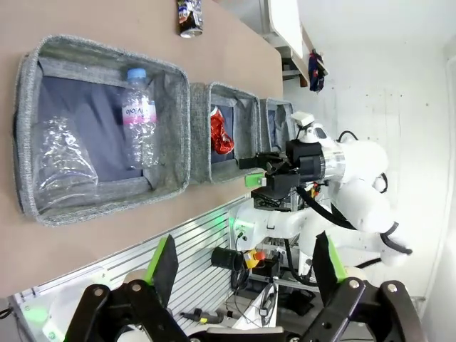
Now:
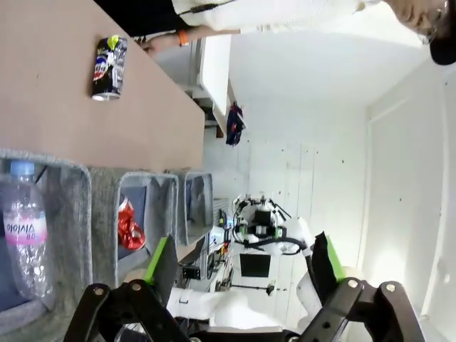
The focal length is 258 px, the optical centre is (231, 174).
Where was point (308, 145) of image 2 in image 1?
[391, 89]
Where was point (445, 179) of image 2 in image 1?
out of view
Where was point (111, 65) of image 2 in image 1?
[191, 11]
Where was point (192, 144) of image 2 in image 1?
[272, 79]
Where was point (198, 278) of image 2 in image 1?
hidden
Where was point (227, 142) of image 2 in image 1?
[311, 89]
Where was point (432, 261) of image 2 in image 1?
out of view
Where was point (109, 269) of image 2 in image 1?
[204, 158]
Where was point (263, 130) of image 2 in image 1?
[346, 76]
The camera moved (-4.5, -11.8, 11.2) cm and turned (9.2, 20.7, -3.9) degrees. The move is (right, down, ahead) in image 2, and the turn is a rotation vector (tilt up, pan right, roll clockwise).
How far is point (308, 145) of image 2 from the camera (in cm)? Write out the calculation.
In image 1: (391, 89)
Lens distortion: too large to triangulate
Depth by eye ~ 364.6 cm
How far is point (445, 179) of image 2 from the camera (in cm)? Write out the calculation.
In image 1: out of view, so can't triangulate
Depth by eye ~ 161.9 cm
